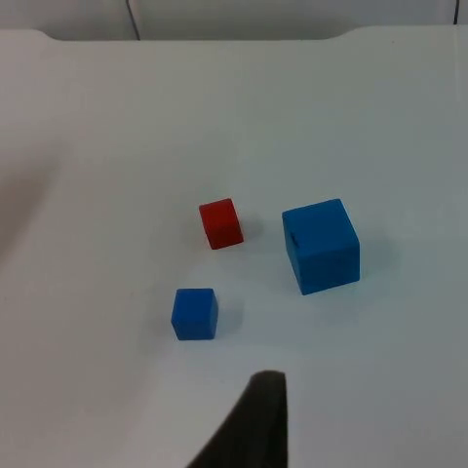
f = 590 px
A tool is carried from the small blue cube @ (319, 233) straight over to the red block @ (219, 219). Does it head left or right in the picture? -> Left
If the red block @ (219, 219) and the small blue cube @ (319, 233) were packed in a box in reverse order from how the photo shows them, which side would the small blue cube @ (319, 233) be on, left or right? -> Left
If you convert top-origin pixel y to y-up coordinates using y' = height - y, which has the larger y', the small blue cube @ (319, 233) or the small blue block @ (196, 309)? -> The small blue cube
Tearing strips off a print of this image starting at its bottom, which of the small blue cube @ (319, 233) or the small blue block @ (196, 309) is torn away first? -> The small blue block
